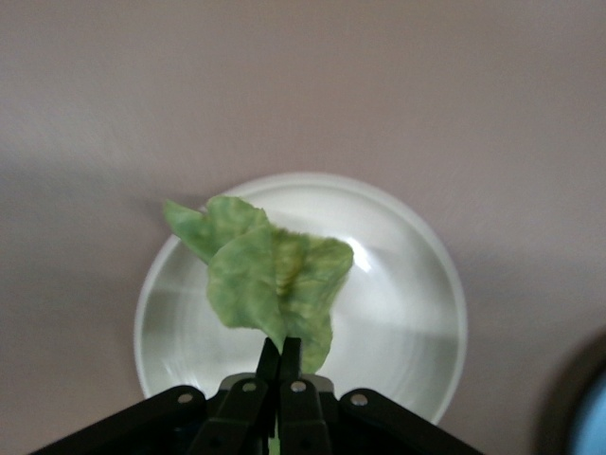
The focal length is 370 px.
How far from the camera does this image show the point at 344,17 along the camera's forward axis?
239mm

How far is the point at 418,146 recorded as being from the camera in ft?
0.817

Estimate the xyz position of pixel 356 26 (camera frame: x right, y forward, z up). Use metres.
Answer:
(0.033, 0.240, 0.135)

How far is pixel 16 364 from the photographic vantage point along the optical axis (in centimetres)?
23.4

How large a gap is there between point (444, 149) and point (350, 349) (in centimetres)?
15.0

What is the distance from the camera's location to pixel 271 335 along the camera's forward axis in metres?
0.162

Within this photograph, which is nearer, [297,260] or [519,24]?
[297,260]

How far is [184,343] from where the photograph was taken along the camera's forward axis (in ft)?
0.757

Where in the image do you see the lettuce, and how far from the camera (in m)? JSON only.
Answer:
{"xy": [275, 281], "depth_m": 0.193}

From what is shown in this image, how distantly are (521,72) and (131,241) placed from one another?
287 mm

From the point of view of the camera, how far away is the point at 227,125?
236 mm

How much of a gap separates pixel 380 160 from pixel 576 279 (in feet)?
0.562

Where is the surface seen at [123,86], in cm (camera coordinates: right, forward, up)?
(-11.5, 22.9, 9.1)

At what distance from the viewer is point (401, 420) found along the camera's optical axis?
10.2 cm

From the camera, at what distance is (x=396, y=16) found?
242mm

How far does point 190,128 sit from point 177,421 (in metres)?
0.181

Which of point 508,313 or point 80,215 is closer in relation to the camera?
point 80,215

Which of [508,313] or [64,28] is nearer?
[64,28]
